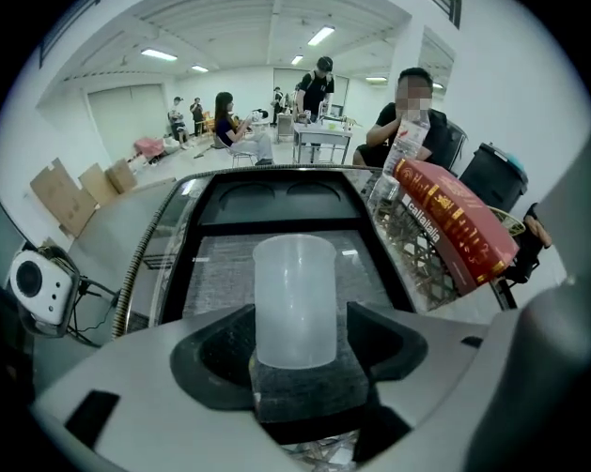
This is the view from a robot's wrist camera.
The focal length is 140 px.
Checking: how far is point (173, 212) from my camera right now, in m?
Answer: 0.207 metres
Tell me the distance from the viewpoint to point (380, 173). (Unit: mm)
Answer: 347 millimetres
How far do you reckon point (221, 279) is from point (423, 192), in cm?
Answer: 33.8 centimetres
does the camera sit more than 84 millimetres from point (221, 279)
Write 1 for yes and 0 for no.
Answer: 1
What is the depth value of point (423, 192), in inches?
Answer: 7.8 inches
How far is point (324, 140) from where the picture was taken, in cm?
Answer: 156.7 centimetres
